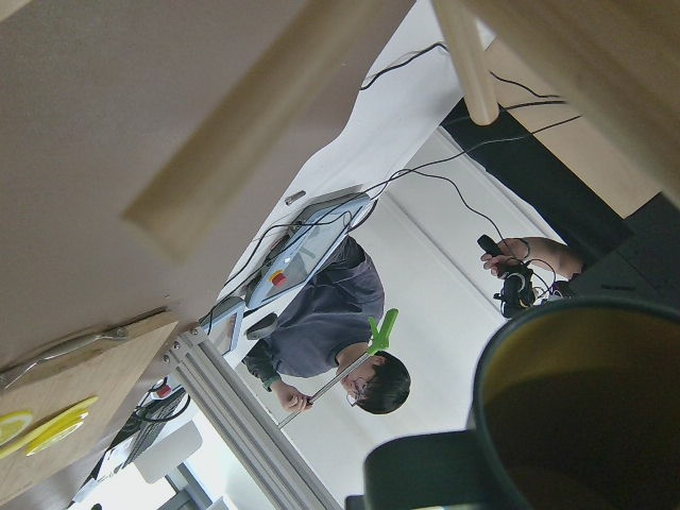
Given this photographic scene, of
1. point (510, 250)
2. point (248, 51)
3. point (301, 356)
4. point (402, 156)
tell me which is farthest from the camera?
point (301, 356)

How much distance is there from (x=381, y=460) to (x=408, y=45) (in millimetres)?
655

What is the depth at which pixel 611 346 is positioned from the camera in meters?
0.140

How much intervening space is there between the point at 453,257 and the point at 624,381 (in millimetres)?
2377

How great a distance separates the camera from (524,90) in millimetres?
906

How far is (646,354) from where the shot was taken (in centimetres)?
13.8

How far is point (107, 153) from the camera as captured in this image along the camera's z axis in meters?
0.272

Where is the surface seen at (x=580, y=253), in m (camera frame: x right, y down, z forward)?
(0.654, -0.012, 1.346)

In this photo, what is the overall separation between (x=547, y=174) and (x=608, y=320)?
1256 millimetres

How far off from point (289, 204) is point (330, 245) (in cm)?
32.6

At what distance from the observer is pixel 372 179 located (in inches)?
42.00

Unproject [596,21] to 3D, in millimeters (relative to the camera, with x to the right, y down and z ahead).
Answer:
(43, -40, 83)

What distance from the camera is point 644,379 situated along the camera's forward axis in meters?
0.142

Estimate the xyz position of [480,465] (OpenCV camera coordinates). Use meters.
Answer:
(0.032, 0.048, 0.113)

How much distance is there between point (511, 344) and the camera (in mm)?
134

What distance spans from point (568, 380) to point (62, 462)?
68.2 cm

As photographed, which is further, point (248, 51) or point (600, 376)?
point (248, 51)

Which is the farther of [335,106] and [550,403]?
[335,106]

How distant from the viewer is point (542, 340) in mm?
138

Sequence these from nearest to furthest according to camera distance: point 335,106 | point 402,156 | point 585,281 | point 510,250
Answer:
1. point 335,106
2. point 585,281
3. point 402,156
4. point 510,250

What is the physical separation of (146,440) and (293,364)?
1.905 feet

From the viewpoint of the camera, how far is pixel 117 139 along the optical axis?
0.268 metres
